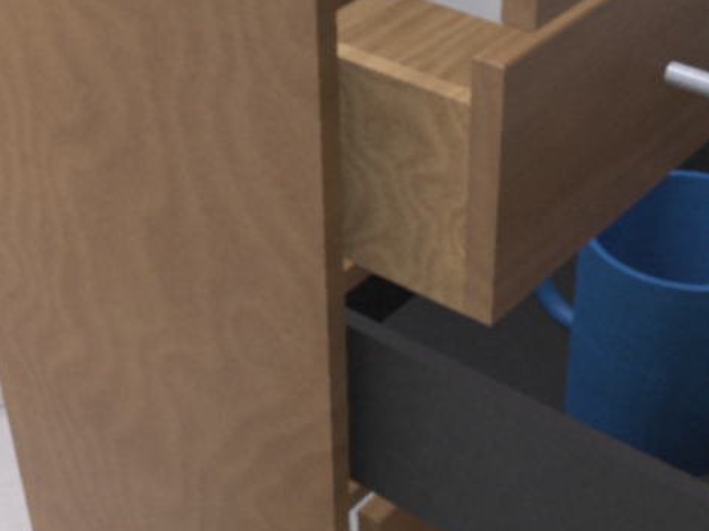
**Question:** Who's farther from the camera here, pixel (619,428) or pixel (367,85)?
**Answer:** pixel (619,428)

**Question:** Who's farther from the camera here, the mug at (677,338) or pixel (38,291)?
**Answer:** pixel (38,291)

**Question:** Who's farther from the camera here, pixel (702,417) or pixel (489,35)?
**Answer:** pixel (489,35)

